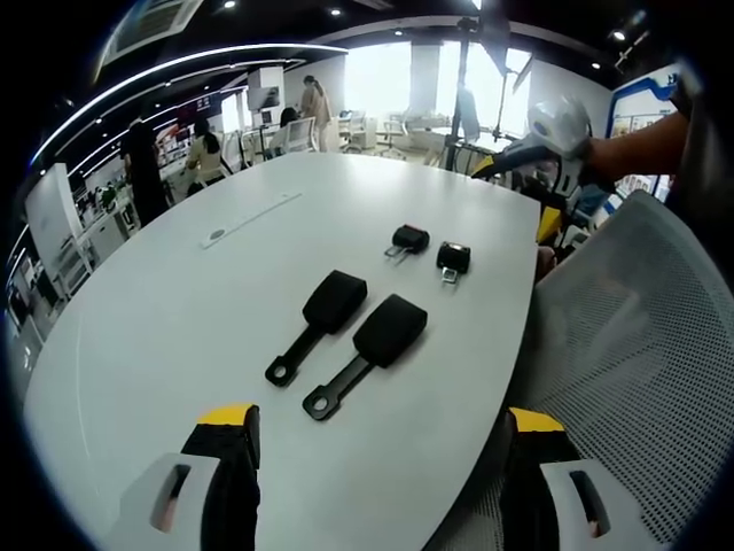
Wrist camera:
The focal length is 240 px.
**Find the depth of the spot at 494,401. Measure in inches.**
Close to 8.1 inches.

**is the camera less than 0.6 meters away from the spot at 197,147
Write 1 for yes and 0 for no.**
0

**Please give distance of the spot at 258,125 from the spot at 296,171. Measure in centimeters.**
Close to 264.5 centimeters.

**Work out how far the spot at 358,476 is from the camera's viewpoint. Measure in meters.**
It's 0.158 meters away.

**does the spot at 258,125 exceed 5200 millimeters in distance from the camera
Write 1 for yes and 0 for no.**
0

